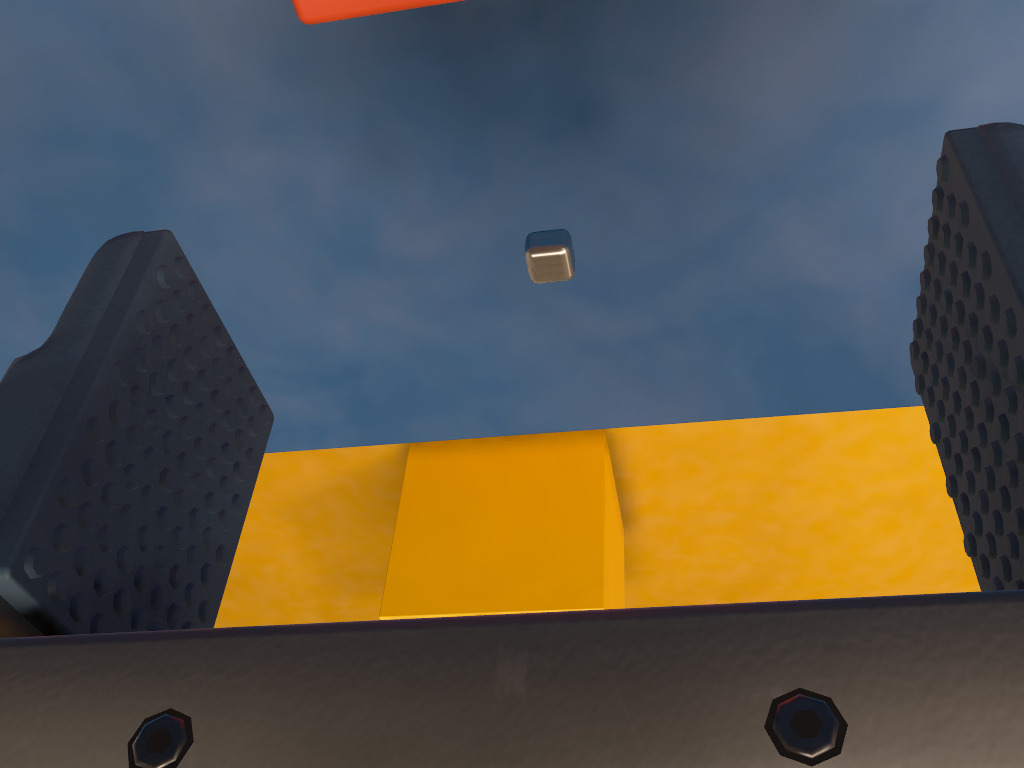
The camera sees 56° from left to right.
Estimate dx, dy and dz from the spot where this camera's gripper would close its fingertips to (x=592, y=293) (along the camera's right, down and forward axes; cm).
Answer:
(1.8, -1.5, 15.8)

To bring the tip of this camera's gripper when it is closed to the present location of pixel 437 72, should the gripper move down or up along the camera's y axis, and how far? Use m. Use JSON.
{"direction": "up", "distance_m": 0.065}

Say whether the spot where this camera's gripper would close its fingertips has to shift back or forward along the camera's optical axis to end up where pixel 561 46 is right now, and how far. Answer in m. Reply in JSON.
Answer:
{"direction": "forward", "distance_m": 0.101}

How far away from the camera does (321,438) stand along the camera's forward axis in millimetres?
348

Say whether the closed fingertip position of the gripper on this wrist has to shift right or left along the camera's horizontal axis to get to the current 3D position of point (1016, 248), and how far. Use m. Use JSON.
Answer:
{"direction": "right", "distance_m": 0.043}

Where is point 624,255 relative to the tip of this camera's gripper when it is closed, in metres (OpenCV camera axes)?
(0.026, -0.025, 0.146)

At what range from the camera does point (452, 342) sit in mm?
308

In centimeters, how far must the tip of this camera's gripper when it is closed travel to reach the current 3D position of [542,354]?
17.8

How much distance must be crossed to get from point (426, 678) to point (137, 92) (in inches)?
8.82

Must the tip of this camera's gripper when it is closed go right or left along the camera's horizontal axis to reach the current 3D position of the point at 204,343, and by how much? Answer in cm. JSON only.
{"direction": "left", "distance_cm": 4.7}

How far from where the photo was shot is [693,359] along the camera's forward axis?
0.306 metres

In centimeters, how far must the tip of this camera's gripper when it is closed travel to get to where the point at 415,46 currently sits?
12.8

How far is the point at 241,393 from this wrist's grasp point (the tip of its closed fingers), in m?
0.048

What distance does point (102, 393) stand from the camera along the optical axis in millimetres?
108

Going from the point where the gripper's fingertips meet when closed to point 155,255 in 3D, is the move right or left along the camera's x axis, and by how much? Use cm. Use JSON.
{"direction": "left", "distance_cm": 5.0}

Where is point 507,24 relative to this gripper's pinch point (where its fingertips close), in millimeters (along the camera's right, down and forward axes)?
(-7, -73, 98)

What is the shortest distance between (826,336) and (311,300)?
15.7cm

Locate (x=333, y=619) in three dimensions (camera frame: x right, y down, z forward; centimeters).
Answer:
(-37.5, 49.4, 204.1)

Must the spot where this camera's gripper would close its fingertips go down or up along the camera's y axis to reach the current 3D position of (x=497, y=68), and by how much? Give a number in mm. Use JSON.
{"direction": "up", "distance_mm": 65}

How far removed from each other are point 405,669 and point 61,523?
0.162ft
